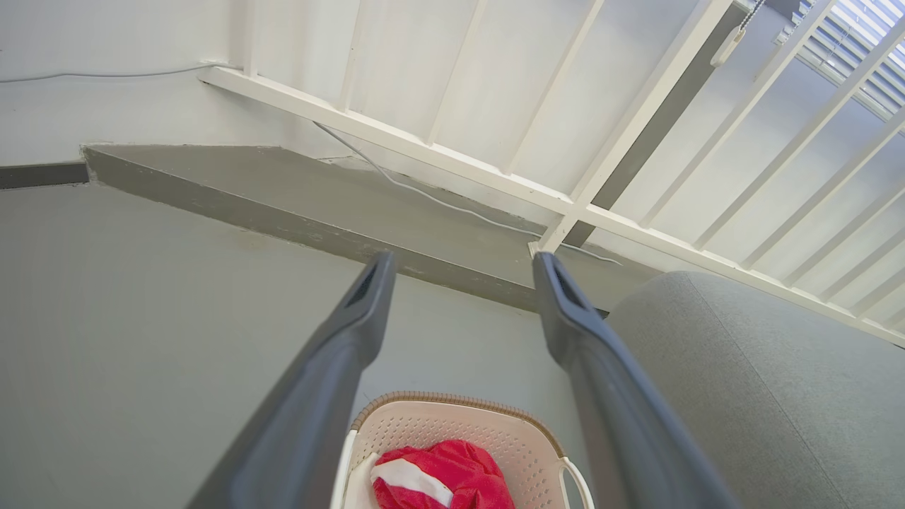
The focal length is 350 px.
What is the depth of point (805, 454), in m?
0.37
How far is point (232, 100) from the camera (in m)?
0.73
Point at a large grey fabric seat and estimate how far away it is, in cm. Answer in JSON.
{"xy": [780, 382], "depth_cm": 44.0}
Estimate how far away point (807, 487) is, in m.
0.35
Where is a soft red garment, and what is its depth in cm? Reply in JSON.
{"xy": [454, 476], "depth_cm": 43.8}
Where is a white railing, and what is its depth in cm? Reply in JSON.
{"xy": [240, 82], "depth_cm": 67.2}
